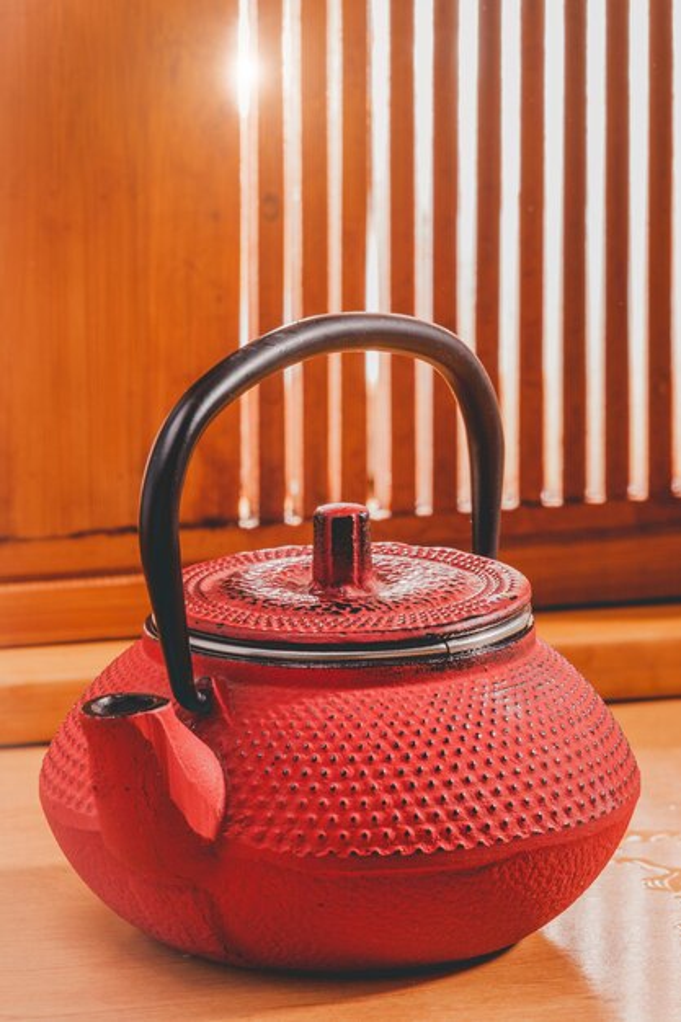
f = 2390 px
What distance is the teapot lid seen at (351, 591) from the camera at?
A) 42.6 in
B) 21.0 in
B
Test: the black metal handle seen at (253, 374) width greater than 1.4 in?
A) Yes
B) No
A
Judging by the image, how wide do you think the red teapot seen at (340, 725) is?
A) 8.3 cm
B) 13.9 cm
B
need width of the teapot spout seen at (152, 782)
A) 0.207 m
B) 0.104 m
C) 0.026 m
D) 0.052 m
C
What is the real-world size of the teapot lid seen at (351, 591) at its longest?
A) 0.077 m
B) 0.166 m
A
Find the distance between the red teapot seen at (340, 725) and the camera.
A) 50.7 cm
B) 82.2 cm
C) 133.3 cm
A
